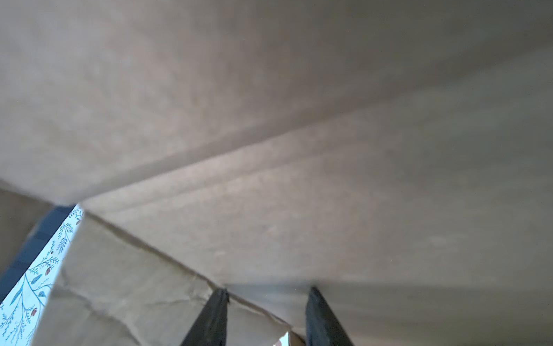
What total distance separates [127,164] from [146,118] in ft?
0.044

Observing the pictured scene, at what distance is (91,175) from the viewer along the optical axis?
2.07 inches

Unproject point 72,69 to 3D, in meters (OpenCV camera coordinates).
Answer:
(-0.034, -0.016, 0.037)

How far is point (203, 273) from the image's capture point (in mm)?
99

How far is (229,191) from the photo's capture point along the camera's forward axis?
0.054 metres

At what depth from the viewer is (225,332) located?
0.294 feet

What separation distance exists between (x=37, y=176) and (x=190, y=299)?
0.078 meters

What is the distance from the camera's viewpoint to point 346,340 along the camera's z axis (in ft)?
0.226

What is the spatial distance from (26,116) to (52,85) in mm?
10

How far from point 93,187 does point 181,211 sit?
0.022 m

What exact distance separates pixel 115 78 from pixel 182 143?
15 mm

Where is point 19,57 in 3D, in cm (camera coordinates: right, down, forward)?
(-4.2, -1.8, 3.6)

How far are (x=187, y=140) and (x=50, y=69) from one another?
0.024 metres

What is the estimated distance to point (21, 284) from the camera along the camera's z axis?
387mm

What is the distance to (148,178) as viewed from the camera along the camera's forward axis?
0.052 meters

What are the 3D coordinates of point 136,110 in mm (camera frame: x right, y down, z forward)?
(-25, -11, 41)

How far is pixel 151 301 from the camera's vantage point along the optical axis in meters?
0.101

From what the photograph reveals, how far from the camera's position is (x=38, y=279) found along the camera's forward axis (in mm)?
377
